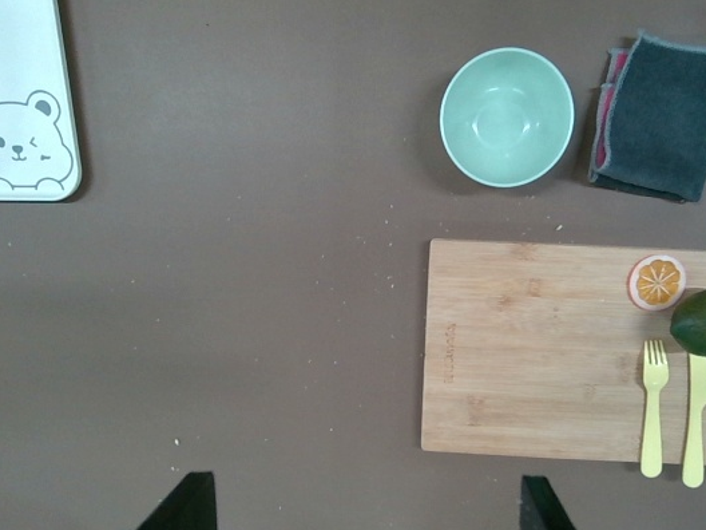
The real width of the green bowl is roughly 12.0 cm.
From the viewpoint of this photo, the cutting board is 54.7 cm away.
